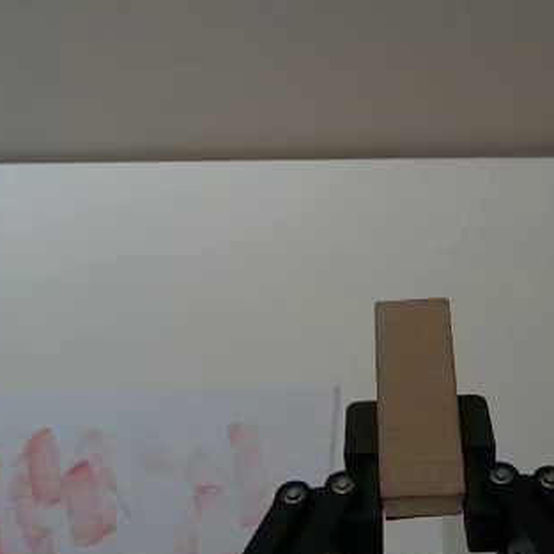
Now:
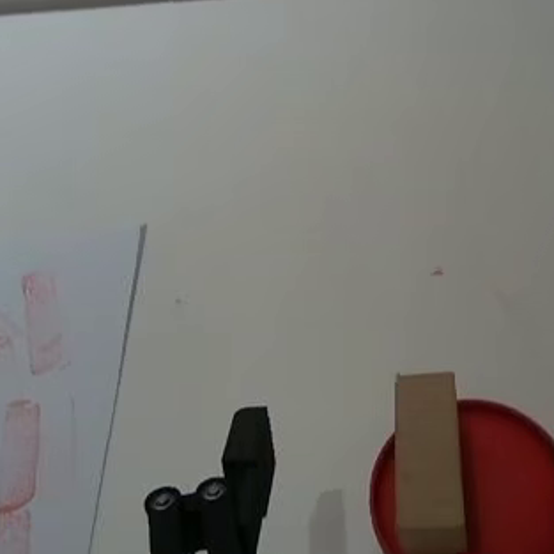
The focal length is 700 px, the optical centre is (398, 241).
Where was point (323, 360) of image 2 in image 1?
hidden
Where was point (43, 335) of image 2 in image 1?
[251, 487]
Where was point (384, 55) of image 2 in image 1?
[550, 230]
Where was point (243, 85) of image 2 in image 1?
[420, 251]
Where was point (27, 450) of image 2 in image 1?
out of view
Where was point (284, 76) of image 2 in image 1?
[457, 245]
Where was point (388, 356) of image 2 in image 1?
out of view
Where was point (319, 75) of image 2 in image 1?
[490, 245]
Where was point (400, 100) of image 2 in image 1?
out of view
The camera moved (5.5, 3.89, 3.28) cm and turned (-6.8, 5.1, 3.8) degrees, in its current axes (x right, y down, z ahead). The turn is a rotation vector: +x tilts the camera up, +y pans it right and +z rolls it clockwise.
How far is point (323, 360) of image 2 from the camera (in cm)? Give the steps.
In image 1: hidden, so can't triangulate
Depth: about 25.8 cm
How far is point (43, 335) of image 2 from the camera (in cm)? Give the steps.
In image 1: (251, 487)
Lens distortion: small
With the camera's turn undone = (251, 487) rotated by (6.8, -5.1, -3.8) degrees = (205, 412)
Disparity in x = 205 - 43 = 162 px
Pixels from centre = 205 - 398 = -193 px
Depth = (focal length * move right - pixels from centre * move ahead) / disparity = (700 * 5.5 - (-193) * 3.28) / 162 = (3850 - (-633.04)) / 162 = 4483.04 / 162 = 27.7 cm
